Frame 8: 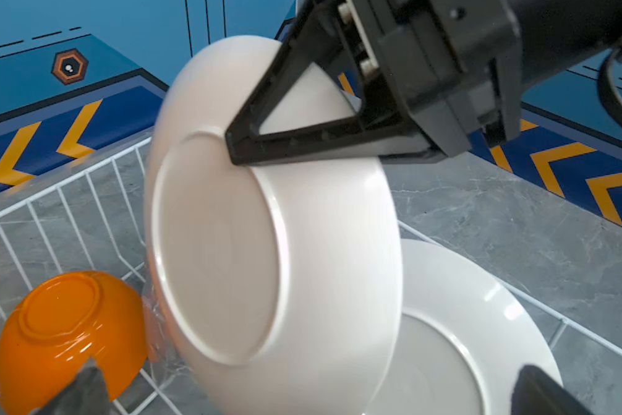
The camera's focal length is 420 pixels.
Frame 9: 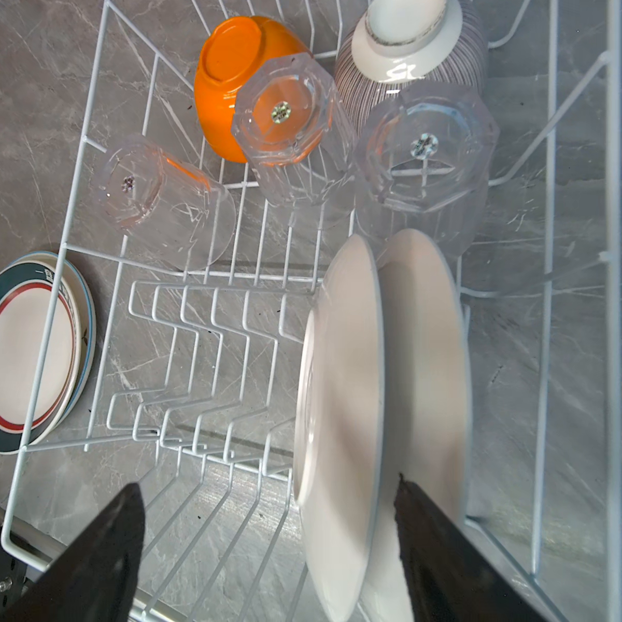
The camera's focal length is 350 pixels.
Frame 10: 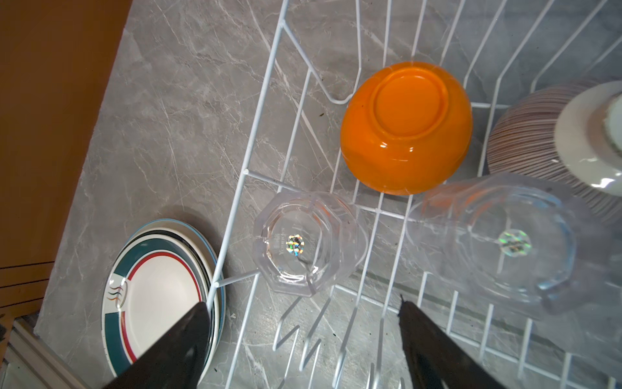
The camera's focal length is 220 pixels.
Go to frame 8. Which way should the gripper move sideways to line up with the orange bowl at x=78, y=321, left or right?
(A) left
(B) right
A
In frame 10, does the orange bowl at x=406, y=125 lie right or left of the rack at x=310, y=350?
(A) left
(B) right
B
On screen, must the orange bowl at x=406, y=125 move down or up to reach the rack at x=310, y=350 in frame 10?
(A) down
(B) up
A
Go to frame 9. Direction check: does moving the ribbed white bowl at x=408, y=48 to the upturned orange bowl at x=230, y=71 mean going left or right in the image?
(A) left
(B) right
A
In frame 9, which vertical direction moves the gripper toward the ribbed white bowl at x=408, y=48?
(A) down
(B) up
B
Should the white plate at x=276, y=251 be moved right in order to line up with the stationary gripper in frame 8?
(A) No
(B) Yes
B
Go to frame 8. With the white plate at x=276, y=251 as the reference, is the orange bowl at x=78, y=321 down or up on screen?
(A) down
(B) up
A
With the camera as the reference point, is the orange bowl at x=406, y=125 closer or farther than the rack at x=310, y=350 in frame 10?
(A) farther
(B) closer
B
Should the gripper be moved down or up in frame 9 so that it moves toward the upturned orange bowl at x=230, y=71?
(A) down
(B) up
B
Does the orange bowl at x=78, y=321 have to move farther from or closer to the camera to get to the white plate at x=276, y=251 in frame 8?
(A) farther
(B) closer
B
